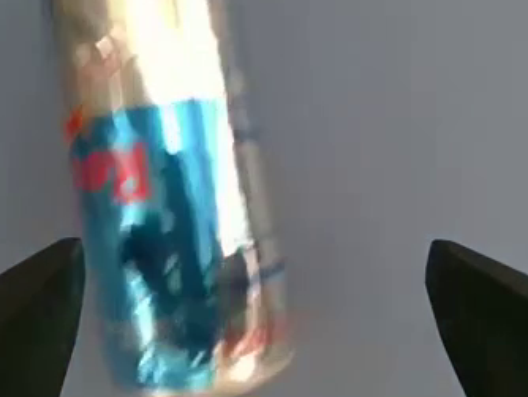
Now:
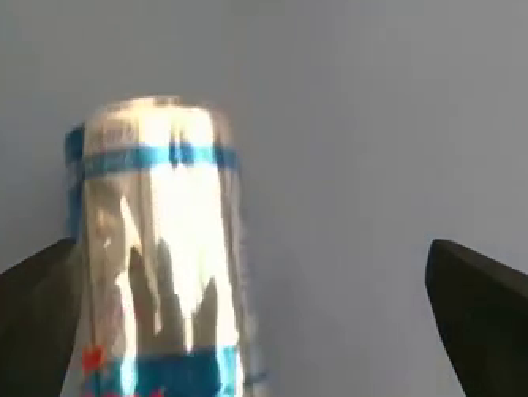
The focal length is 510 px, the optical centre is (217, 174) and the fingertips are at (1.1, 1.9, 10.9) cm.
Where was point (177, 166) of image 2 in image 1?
out of view
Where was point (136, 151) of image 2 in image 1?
out of view
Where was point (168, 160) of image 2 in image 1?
out of view
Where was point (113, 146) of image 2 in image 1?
out of view
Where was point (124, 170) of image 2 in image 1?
out of view
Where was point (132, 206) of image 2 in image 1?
out of view
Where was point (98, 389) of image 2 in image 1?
[83, 148]
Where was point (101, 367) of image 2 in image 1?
[83, 127]
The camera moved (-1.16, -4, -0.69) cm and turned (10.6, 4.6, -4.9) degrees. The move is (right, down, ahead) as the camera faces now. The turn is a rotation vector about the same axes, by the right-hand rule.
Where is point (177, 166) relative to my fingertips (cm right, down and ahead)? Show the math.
Same point in image 1: out of view, so can't triangulate
Depth ≈ 13.5 cm
Right of the camera = (x - centre x) × depth / focal length = (177 - 217) × 13.5 / 510 = -1.1 cm
Down from the camera = (y - centre y) × depth / focal length = (166 - 174) × 13.5 / 510 = -0.2 cm
From the fingertips = (right, down, depth) - fingertips = (-1.1, -0.2, 13.5) - (1.1, 1.9, 10.9) = (-2.2, -2.1, 2.6) cm
Between the fingers? no
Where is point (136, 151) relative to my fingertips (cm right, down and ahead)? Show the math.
Same point in image 1: out of view, so can't triangulate
Depth ≈ 13.6 cm
Right of the camera = (x - centre x) × depth / focal length = (136 - 217) × 13.6 / 510 = -2.2 cm
Down from the camera = (y - centre y) × depth / focal length = (151 - 174) × 13.6 / 510 = -0.6 cm
From the fingertips = (right, down, depth) - fingertips = (-2.2, -0.6, 13.6) - (1.1, 1.9, 10.9) = (-3.3, -2.5, 2.7) cm
Between the fingers? no
